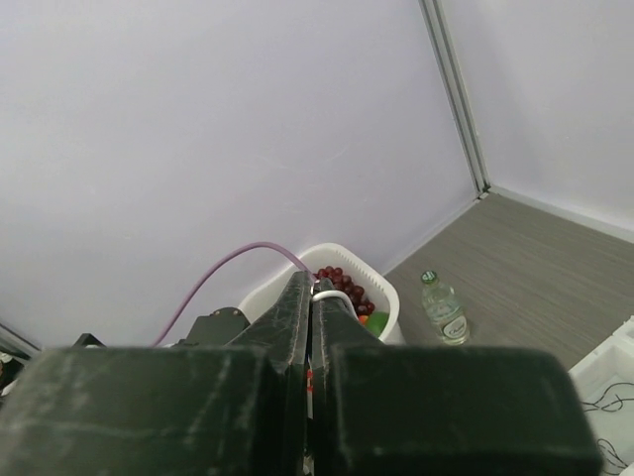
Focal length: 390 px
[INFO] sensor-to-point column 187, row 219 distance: 0.766 meters
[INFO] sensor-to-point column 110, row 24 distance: 0.597 meters
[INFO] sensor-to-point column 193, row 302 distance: 0.842 meters
